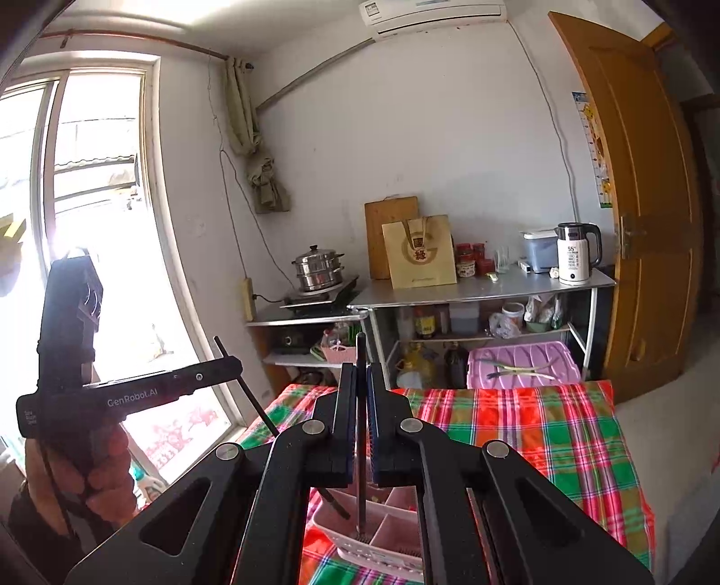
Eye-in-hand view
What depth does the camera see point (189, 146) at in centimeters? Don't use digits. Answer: One hundred ten centimetres.
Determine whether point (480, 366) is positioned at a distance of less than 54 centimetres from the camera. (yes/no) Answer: No.
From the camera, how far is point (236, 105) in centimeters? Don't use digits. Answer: One hundred twenty-four centimetres.
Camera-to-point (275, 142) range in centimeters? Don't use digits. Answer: One hundred fifty-five centimetres.
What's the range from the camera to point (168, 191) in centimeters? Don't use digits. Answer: One hundred three centimetres.
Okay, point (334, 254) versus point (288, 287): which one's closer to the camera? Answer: Point (334, 254).
